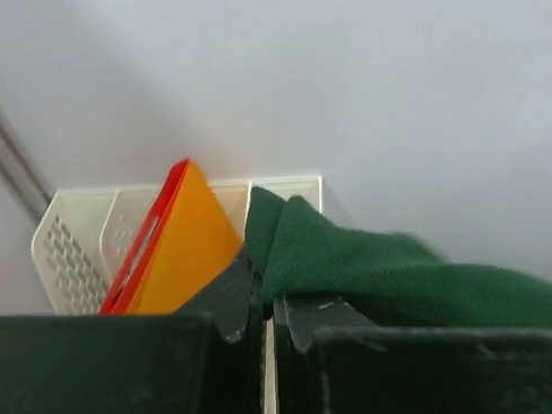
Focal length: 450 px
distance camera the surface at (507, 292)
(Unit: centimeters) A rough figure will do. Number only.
13
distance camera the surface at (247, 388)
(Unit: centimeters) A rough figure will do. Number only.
6
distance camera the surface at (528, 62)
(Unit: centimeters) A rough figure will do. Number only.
39
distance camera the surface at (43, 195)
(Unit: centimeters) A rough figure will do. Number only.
52
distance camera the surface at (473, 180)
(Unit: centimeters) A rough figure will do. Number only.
50
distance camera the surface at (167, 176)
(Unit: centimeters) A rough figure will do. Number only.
51
